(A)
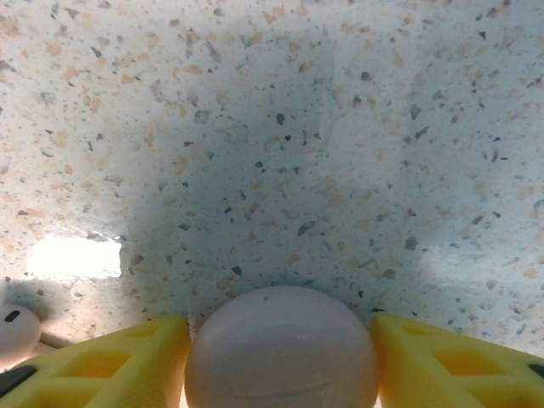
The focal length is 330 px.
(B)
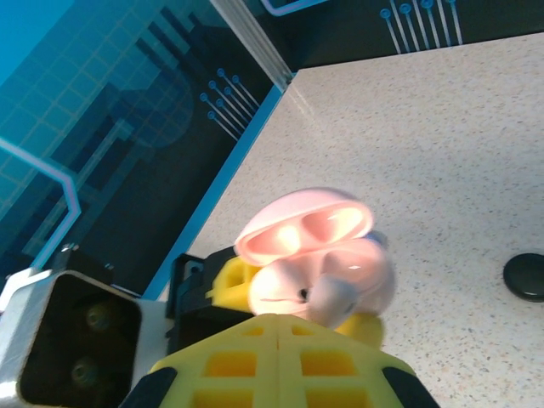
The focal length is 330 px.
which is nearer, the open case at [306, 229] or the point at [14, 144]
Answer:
open case at [306, 229]
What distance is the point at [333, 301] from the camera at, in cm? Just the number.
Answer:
9.7
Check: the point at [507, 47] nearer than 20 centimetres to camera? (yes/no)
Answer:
No.
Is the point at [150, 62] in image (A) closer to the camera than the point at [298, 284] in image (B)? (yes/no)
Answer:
Yes.
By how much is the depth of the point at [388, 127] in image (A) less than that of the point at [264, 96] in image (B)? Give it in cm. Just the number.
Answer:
79.1
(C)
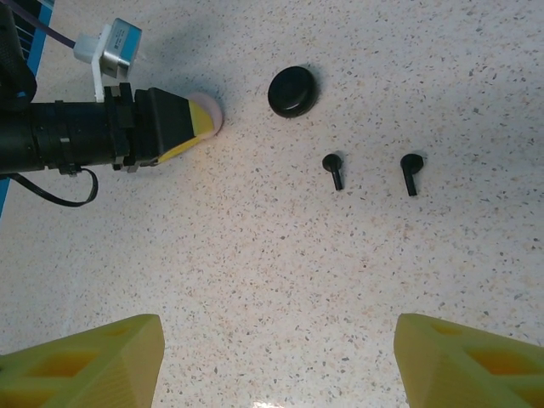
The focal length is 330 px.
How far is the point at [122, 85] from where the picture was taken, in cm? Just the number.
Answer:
28.4
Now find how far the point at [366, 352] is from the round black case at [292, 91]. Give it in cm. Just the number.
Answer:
22.8
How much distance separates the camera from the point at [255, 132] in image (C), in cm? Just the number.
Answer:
34.1
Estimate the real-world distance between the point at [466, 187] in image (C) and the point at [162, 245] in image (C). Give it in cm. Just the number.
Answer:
29.9
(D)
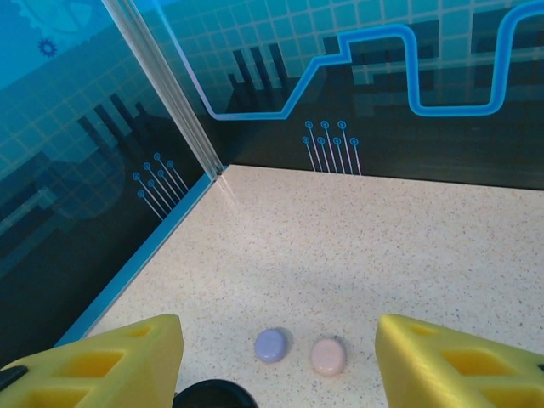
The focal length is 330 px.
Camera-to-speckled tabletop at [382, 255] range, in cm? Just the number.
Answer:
55.8
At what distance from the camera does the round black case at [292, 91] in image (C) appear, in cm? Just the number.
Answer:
30.6
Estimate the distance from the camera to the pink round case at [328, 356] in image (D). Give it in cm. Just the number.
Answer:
45.0
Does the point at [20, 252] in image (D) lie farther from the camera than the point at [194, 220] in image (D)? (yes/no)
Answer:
No.
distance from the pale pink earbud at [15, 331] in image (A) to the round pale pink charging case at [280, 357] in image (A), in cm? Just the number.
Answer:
6.5
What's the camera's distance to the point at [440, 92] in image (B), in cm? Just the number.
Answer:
53.2
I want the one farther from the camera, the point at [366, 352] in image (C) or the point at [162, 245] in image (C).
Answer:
point at [162, 245] in image (C)
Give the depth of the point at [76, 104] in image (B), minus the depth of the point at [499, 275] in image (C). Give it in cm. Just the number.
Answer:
37.1
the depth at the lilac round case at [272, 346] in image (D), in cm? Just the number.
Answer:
48.8
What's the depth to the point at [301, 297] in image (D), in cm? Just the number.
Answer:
55.3
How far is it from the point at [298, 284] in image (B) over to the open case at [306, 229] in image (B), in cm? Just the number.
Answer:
1.8
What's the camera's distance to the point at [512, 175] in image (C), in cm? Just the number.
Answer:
22.5
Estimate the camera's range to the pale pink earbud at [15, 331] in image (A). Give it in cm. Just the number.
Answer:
8.0
